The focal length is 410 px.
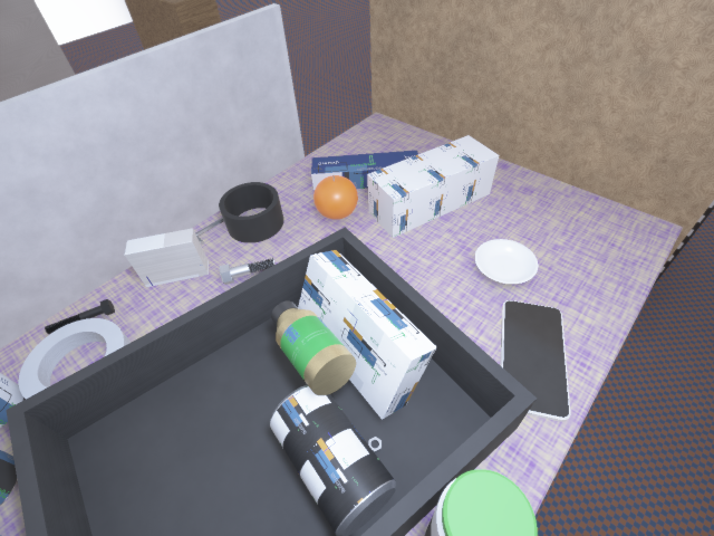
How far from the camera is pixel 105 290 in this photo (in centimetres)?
58.3

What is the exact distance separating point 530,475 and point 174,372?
40.2 cm

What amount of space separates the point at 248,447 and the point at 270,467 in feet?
0.108

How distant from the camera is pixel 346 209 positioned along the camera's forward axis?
2.055 ft

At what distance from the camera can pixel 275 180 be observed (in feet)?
2.431

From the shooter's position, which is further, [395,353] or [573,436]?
[573,436]

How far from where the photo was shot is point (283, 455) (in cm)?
41.9

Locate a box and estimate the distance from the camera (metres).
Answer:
[367,332], 0.414 metres

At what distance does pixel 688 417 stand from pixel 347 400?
138.0 cm

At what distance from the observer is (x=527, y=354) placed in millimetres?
476

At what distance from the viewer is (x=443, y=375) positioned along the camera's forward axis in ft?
1.537

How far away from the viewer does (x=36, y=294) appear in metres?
0.816

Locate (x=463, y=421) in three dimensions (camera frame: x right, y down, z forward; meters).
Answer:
(0.113, 0.163, 0.433)

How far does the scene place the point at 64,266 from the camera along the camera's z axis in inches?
32.73

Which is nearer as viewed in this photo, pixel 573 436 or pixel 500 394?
pixel 500 394

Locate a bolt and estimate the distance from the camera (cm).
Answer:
(242, 270), 57.2 cm

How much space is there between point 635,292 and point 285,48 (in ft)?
2.954

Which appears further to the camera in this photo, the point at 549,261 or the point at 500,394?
the point at 549,261

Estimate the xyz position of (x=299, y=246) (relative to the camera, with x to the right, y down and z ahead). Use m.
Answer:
(-0.088, -0.033, 0.625)
